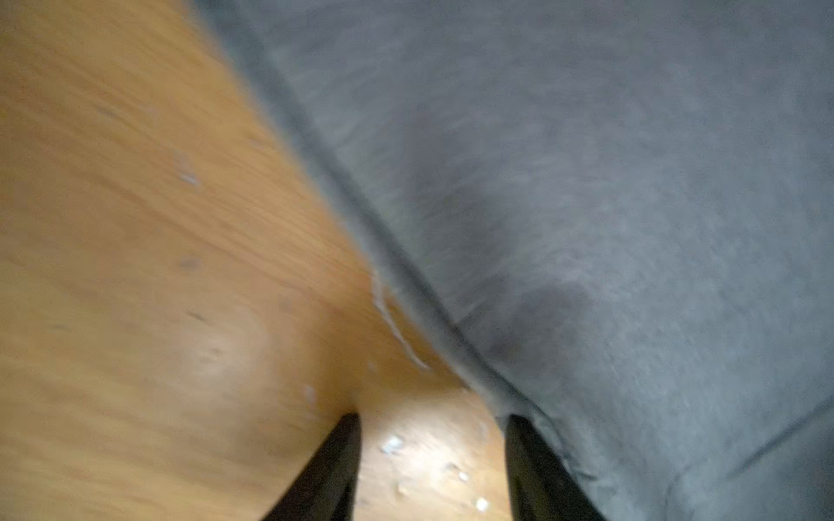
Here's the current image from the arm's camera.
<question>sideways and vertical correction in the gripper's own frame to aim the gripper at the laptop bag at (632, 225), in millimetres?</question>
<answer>66 mm right, then 56 mm up</answer>
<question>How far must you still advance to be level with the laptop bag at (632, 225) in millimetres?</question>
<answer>22 mm</answer>
